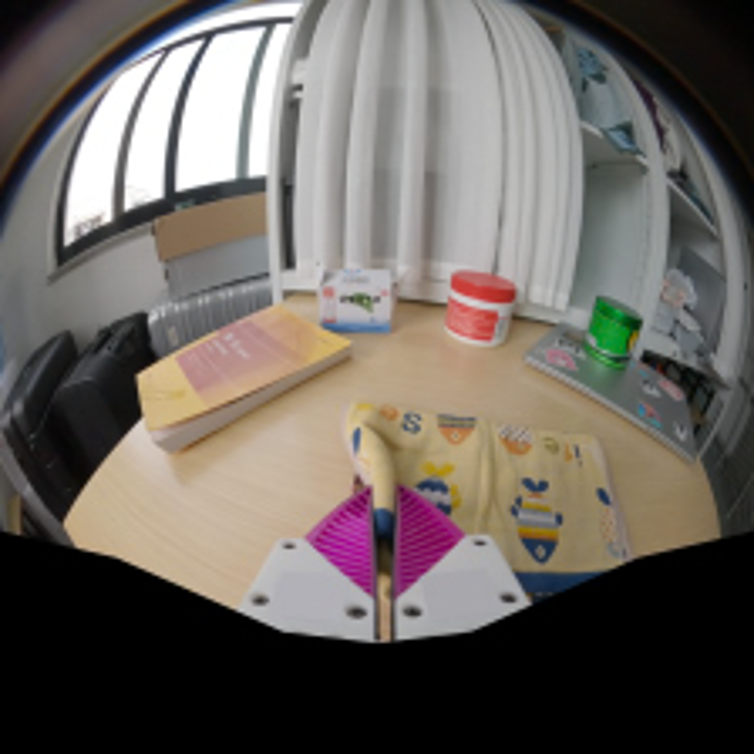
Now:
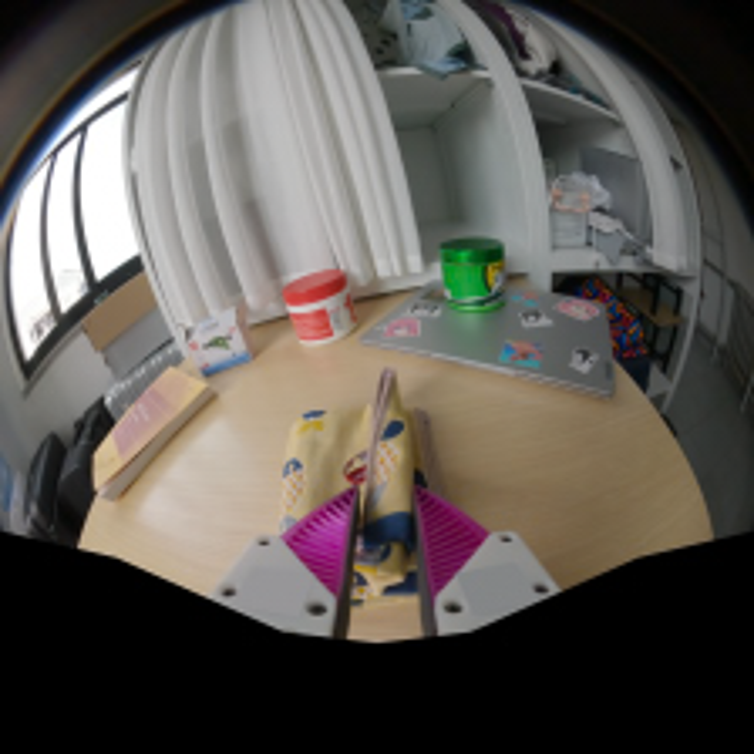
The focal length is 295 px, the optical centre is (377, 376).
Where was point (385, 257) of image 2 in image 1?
[543, 285]
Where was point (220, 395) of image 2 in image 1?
[356, 360]
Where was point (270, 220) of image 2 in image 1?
[444, 201]
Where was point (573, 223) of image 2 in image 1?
[667, 313]
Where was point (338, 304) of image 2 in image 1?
[507, 313]
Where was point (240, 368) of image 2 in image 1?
[379, 338]
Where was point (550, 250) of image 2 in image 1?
[649, 330]
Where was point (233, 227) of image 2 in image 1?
[412, 189]
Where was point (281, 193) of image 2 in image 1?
[463, 180]
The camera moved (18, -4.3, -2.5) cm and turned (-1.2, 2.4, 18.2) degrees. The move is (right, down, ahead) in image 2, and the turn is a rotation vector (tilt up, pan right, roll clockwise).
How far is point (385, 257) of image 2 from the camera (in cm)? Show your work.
In image 1: (543, 285)
Lens distortion: too large to triangulate
Depth ≈ 44.1 cm
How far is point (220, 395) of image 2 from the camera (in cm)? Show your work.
In image 1: (356, 360)
Lens distortion: too large to triangulate
Depth ≈ 37.7 cm
